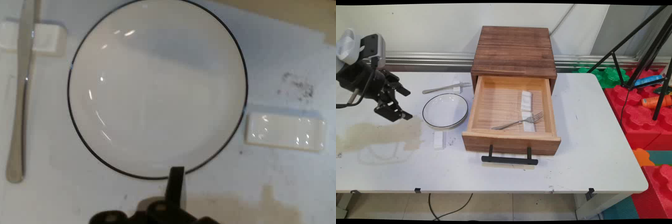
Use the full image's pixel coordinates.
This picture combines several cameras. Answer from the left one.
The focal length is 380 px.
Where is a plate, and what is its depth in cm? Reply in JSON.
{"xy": [156, 88], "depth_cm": 39.7}
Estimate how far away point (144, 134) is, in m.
0.390
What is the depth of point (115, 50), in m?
0.396
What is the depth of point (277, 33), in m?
0.391
